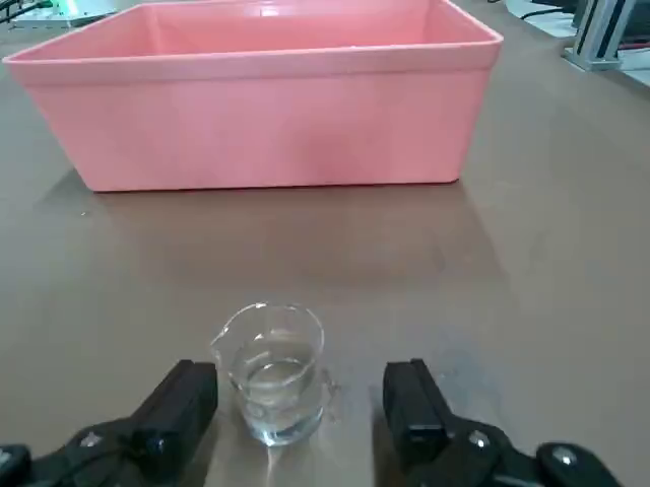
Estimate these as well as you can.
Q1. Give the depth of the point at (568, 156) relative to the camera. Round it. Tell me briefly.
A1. From the lens, the point at (568, 156) is about 33 cm away.

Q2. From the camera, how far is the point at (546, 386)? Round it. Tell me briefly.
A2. From where the picture was taken, the point at (546, 386) is about 17 cm away.

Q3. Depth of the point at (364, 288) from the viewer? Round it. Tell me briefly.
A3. The estimated depth of the point at (364, 288) from the camera is 22 cm.

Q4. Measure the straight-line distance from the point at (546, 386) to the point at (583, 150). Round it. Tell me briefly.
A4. A string stretched from the point at (546, 386) to the point at (583, 150) would measure 26 cm.

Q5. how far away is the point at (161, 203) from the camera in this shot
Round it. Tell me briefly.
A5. Seen from the camera, the point at (161, 203) lies at a depth of 30 cm.

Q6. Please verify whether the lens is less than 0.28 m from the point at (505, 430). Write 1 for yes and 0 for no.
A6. 1

